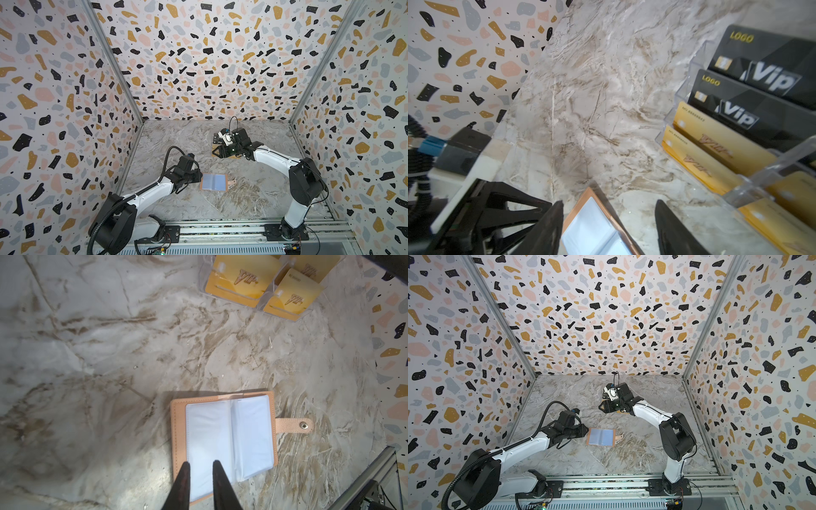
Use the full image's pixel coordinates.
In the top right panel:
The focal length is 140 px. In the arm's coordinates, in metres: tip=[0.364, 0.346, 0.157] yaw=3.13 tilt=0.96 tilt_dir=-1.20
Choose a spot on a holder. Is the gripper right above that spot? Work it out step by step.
Holder: at (591, 225)
Going straight down, the gripper lands at: (654, 199)
Error right in the image ≈ -0.108 m
Error up in the image ≈ -0.040 m
Image right, in the arm's axes = (cos(yaw), sin(yaw)) = (cos(3.13), sin(3.13)) = (-1.000, 0.012)
Image up, in the arm's axes = (-sin(yaw), cos(yaw)) = (-0.012, -1.000)
Move = error right · image right + error up · image up = -0.108 · (-1.000, 0.012) + (-0.040) · (-0.012, -1.000) = (0.108, 0.039) m
New position = tip + move = (0.364, 0.346) + (0.108, 0.039) = (0.472, 0.385) m
Length of the move = √(0.108² + 0.039²) = 0.115 m
Lined up (within 0.02 m)? 0.115 ≥ 0.02, so no
